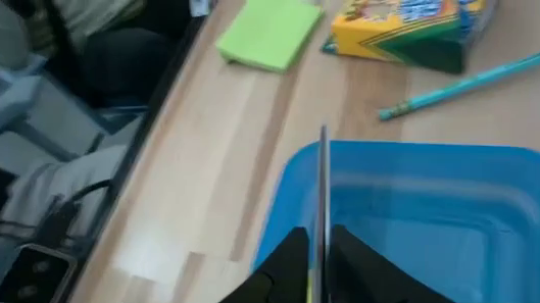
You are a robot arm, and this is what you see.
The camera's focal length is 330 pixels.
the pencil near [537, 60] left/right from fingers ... Right 14 centimeters
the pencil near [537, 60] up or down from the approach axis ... Up
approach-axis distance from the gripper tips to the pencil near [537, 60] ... 12 centimeters
